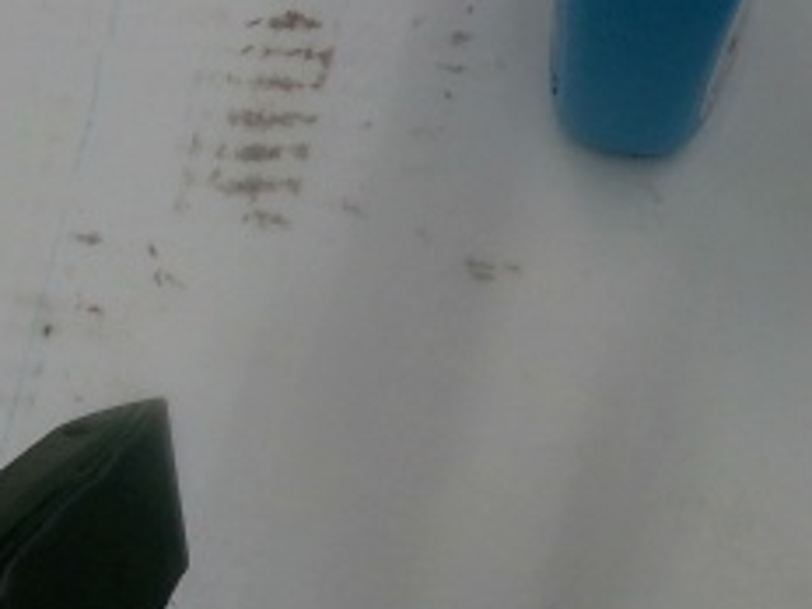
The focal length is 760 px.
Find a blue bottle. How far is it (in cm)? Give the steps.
Location: (645, 36)
Endpoints: (554, 71), (722, 71)
Span in pixels = 722 - 554 = 168 px
Actual span ≈ 4.1 cm
Depth = focal length · actual span / span in pixels = 760 · 4.1 / 168 = 18.5 cm
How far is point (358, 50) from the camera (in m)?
0.238
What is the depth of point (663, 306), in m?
0.216
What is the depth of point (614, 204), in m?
0.222
